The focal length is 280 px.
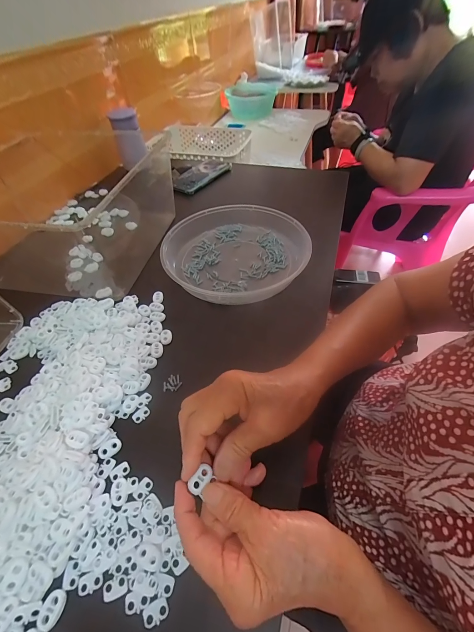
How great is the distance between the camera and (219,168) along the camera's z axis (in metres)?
0.71

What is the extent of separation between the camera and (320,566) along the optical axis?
174mm

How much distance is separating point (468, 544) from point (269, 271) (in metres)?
0.36

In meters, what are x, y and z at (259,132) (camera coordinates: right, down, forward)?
(0.102, -0.846, 1.288)

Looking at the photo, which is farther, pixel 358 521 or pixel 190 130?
pixel 190 130

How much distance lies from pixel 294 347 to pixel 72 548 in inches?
11.68

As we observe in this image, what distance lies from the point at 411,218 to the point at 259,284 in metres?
0.78

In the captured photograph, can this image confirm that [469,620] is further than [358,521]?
No

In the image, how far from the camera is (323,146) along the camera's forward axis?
1806 millimetres

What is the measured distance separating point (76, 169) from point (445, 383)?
2.707 ft

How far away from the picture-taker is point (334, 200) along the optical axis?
737 millimetres

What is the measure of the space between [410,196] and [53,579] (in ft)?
3.43

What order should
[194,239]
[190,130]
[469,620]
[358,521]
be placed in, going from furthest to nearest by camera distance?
[190,130], [194,239], [358,521], [469,620]

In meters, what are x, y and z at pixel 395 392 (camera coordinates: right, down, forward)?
(0.204, 0.099, 0.361)

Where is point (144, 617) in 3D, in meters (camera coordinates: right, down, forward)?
(-0.069, 0.226, 0.208)

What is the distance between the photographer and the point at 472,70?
841 millimetres

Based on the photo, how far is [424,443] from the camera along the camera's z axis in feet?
0.76

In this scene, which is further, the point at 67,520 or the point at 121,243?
the point at 121,243

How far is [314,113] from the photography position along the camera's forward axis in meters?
1.29

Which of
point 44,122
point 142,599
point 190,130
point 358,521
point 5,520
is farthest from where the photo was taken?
point 190,130

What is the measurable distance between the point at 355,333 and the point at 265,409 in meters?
0.14

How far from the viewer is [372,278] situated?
2.648ft

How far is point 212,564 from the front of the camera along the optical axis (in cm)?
17.7
